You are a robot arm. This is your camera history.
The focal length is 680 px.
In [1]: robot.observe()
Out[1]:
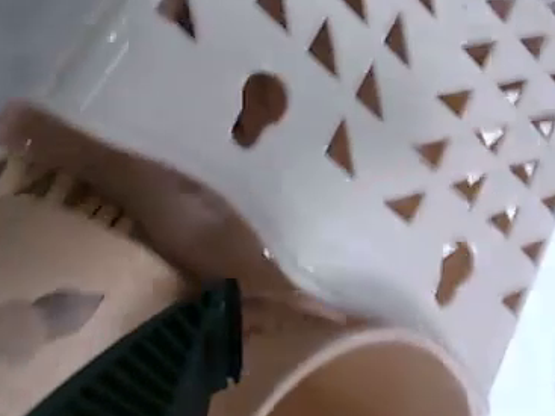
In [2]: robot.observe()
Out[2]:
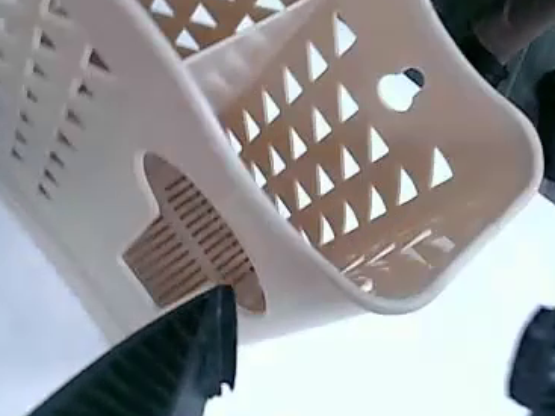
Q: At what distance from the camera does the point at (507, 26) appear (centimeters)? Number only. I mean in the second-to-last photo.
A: 22.2
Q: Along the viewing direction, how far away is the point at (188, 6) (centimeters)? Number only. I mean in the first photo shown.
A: 16.3
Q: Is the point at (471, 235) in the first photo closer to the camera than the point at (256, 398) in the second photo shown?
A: Yes
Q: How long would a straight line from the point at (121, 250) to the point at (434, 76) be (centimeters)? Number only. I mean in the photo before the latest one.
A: 10.5
